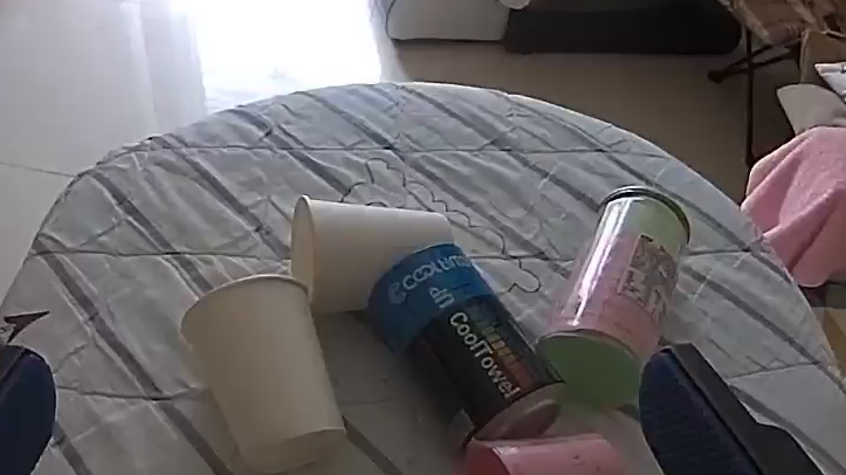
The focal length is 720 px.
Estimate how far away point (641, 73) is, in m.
1.959
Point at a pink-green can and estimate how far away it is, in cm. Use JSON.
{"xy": [621, 290], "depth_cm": 37.6}
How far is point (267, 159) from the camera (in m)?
0.542
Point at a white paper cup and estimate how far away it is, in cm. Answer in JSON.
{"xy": [250, 332], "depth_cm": 34.9}
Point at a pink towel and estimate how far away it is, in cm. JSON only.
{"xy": [841, 200], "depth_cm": 78.4}
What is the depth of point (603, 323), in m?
0.359
